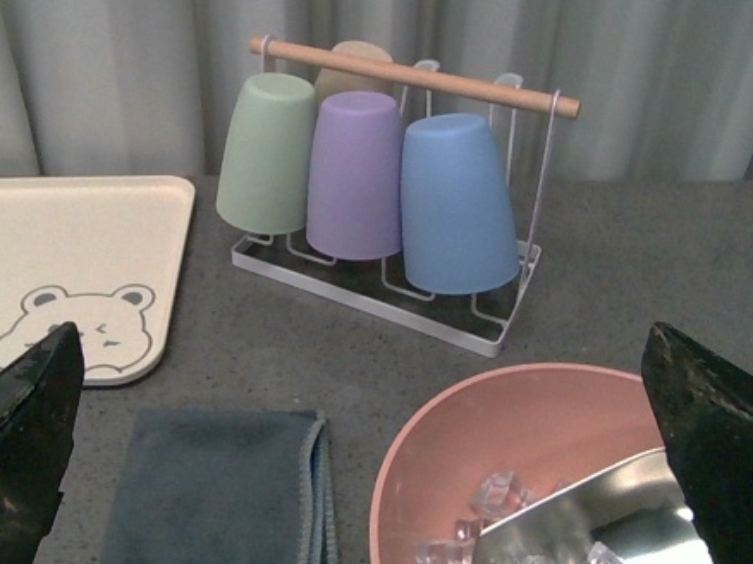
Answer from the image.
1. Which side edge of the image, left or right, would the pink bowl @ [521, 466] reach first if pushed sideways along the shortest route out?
right
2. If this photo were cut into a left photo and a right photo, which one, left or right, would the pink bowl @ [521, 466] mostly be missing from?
left
